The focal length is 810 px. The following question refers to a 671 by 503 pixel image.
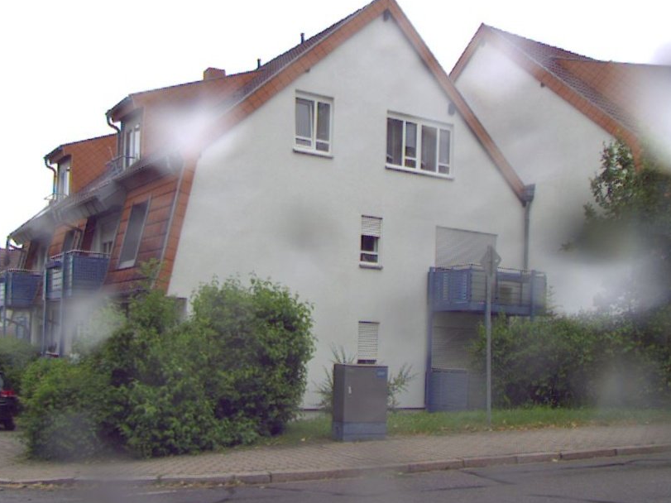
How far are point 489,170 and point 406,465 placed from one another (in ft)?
53.8

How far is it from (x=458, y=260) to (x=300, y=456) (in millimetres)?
15152

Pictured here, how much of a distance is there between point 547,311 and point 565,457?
14.1 m

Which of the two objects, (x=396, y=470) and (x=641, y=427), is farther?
(x=641, y=427)

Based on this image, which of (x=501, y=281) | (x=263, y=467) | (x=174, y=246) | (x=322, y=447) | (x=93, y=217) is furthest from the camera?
(x=93, y=217)

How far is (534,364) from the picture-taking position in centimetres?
1972

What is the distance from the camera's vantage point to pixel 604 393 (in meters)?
18.9

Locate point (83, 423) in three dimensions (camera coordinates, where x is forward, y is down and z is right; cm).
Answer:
(1116, 235, -359)

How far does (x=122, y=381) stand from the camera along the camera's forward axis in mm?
11519

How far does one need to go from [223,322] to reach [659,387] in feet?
34.1

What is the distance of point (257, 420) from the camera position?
39.9 ft

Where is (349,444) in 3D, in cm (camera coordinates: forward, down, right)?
(1101, 253, 18)

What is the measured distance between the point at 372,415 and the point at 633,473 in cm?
387

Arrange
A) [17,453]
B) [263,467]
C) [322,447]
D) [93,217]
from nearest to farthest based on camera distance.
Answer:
1. [263,467]
2. [322,447]
3. [17,453]
4. [93,217]

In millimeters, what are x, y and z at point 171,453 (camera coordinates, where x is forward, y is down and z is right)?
(10736, 2632, -2234)

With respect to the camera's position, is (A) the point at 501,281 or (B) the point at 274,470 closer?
(B) the point at 274,470

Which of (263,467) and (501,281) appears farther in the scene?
(501,281)

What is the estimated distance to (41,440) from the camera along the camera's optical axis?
1147cm

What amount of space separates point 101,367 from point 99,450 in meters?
1.13

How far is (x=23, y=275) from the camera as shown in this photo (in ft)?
90.3

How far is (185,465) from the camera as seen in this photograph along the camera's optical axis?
31.0 ft

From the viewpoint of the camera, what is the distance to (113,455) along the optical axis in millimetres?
10813

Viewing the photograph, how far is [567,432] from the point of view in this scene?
1329cm
